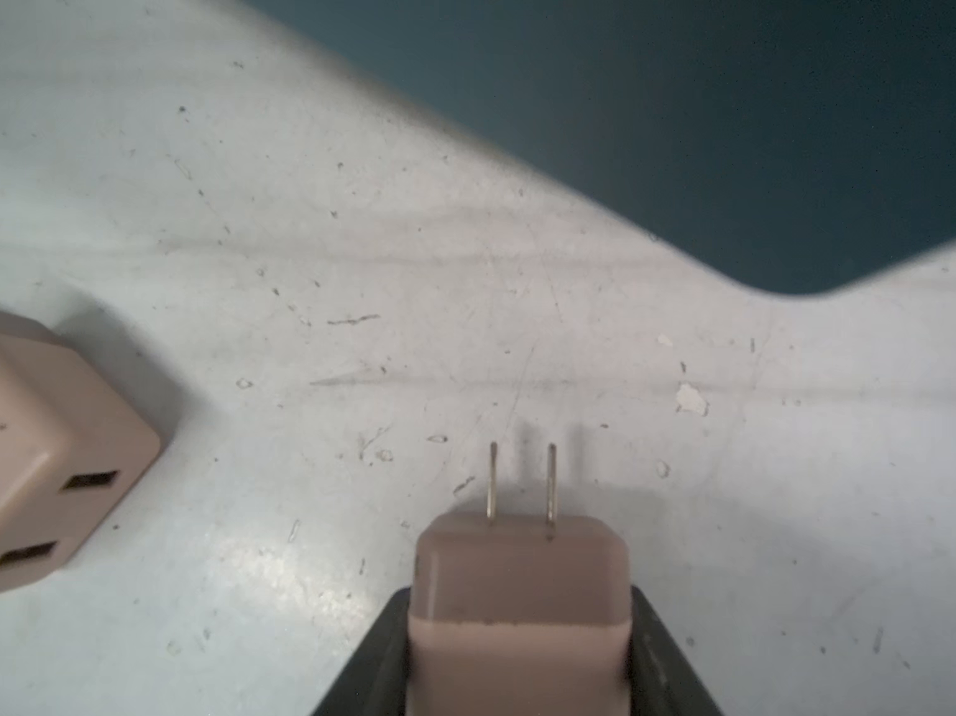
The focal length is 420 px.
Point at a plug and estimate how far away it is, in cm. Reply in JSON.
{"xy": [481, 658], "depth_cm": 7.3}
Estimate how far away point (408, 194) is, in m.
0.114
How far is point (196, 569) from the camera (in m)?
0.097
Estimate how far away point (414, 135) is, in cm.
11.7
